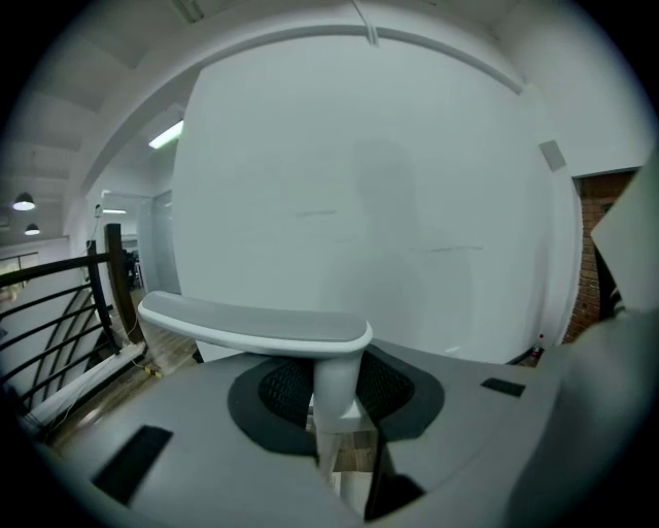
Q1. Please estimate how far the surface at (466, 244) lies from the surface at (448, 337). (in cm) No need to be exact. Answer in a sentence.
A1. The direct distance between the surface at (466, 244) and the surface at (448, 337) works out to 42 centimetres.

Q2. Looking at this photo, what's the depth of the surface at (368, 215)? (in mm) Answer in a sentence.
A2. The surface at (368, 215) is at a depth of 506 millimetres.

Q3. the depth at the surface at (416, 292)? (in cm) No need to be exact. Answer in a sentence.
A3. The range from the camera to the surface at (416, 292) is 54 centimetres.

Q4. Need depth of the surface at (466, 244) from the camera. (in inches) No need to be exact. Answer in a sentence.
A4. In camera coordinates, the surface at (466, 244) has a depth of 20 inches.

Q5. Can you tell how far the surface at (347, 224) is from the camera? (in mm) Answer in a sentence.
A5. The z-distance from the camera to the surface at (347, 224) is 513 millimetres.

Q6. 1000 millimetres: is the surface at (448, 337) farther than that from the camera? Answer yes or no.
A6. no

